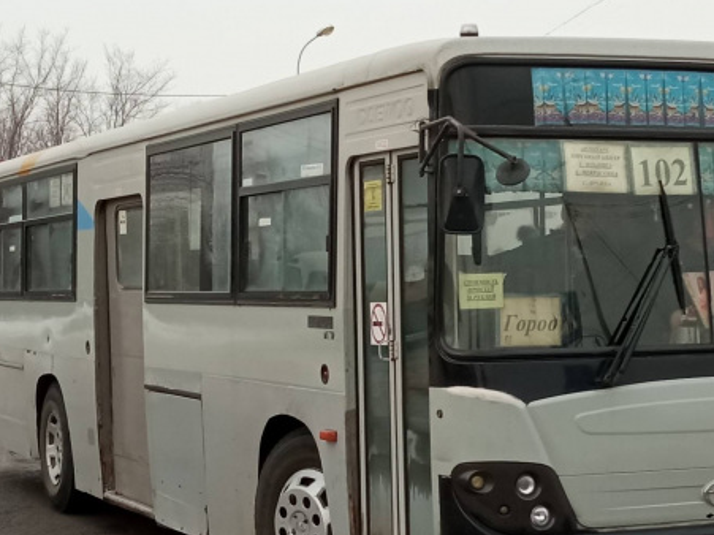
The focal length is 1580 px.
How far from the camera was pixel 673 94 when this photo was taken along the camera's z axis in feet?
22.8

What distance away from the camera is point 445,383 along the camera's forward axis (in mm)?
6636

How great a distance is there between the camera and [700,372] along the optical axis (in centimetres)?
663

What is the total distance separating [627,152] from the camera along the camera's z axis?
22.2 feet

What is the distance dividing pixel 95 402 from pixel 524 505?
558 centimetres

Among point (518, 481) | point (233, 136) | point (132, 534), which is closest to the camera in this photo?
point (518, 481)

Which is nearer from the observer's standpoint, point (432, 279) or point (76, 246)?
point (432, 279)

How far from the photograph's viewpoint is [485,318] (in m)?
6.58

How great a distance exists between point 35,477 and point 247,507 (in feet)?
21.3

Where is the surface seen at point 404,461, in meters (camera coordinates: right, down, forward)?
(0.21, 0.86, 7.06)

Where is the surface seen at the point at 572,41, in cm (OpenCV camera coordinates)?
(95, -100, 691)

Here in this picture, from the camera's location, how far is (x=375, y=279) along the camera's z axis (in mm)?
7277

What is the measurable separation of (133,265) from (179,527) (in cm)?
190

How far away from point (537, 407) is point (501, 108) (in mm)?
1282

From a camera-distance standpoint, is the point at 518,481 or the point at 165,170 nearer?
the point at 518,481

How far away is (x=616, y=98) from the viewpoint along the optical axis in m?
6.84

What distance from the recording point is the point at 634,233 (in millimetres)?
6674

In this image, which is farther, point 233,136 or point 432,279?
point 233,136

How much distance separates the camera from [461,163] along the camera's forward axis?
20.9 ft

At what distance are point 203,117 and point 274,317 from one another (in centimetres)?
165

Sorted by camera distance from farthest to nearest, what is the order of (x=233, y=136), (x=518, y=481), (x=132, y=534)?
(x=132, y=534), (x=233, y=136), (x=518, y=481)

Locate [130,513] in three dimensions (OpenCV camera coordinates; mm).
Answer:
(-1747, 1909, 12598)

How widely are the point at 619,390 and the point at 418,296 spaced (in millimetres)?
969
